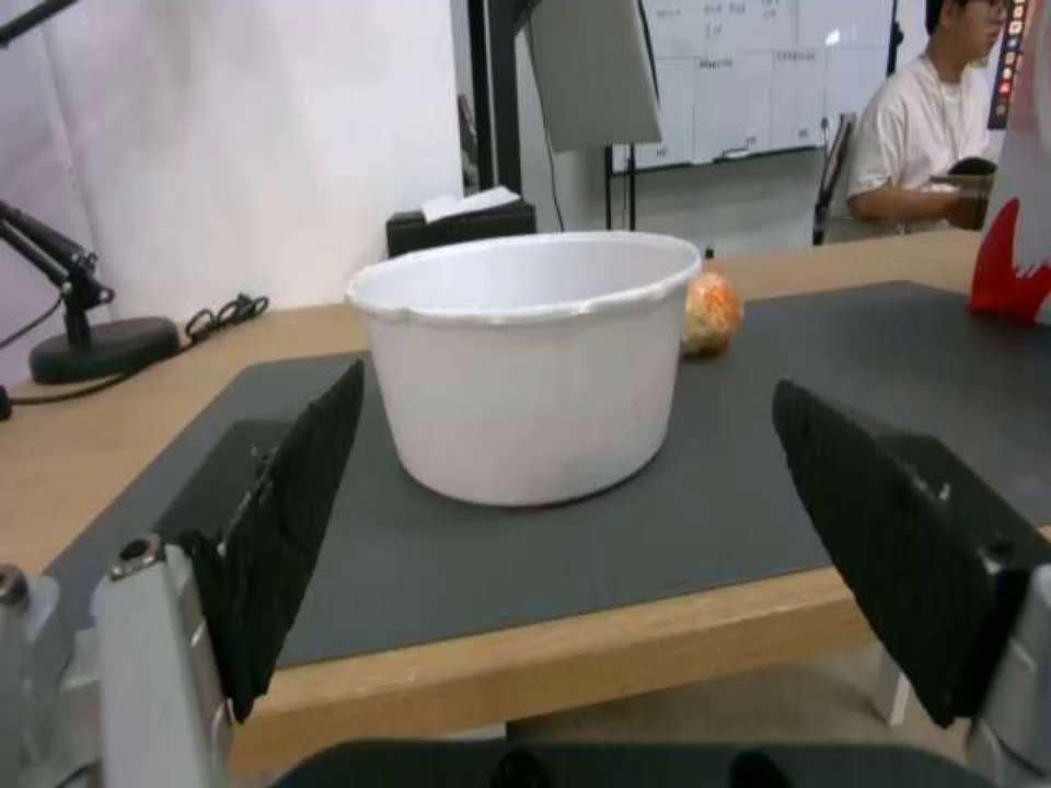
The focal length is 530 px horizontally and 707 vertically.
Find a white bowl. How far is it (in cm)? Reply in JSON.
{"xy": [527, 351], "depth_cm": 26.2}
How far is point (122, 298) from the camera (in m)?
0.76
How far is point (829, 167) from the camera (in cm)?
211.1
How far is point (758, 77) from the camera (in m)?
2.83
